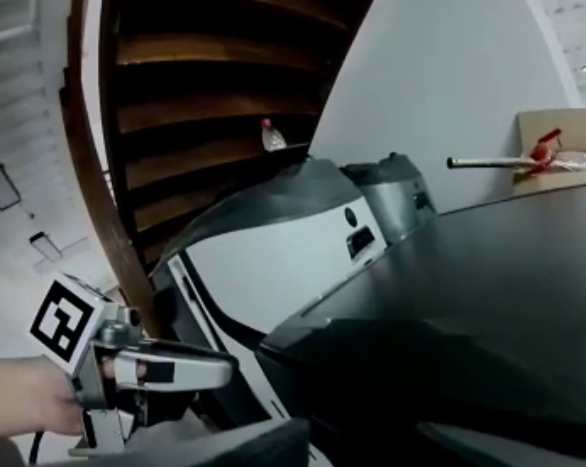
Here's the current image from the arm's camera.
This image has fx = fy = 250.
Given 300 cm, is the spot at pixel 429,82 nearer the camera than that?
Yes
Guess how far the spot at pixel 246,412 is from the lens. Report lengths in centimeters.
70.2 cm
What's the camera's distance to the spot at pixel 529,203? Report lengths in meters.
0.333 m
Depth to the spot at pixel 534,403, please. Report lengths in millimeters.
64 mm
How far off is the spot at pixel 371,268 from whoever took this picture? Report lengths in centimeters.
29.1 cm
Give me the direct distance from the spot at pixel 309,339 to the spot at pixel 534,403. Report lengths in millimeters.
162 mm
